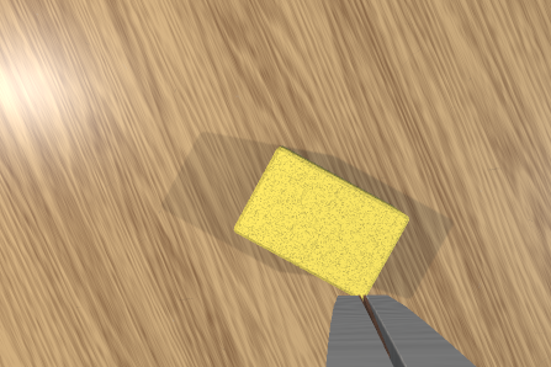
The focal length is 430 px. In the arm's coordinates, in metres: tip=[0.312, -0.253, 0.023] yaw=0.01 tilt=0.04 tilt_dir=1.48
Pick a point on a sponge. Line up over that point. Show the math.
Sponge: pixel (321, 223)
Where the gripper would land: (332, 234)
Error right in the image ~ -0.007 m
Error up in the image ~ 0.006 m
Image right, in the arm's axes = (cos(yaw), sin(yaw)) = (cos(0.01), sin(0.01)) = (1.000, 0.010)
Image up, in the arm's axes = (-sin(yaw), cos(yaw)) = (-0.010, 1.000)
Move = error right * image right + error up * image up = -0.007 * (1.000, 0.010) + 0.006 * (-0.010, 1.000) = (-0.007, 0.006) m
Goal = tip + move = (0.312, -0.253) + (-0.007, 0.006) = (0.305, -0.247) m
Distance to move = sqrt((-0.007)**2 + 0.006**2) = 0.009 m
Lined up to begin with (within 0.02 m)? 0.009 < 0.02, so yes
